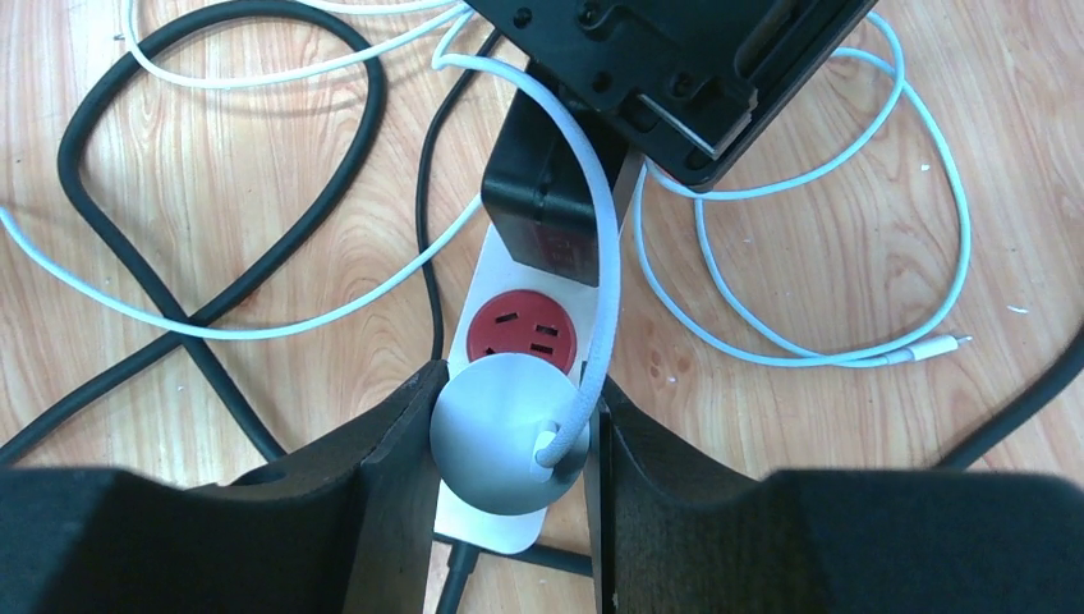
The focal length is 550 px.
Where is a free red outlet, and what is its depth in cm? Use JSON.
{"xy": [520, 322], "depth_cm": 17.8}
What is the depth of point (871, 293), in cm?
21.2
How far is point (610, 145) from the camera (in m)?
0.122
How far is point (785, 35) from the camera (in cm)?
9.1
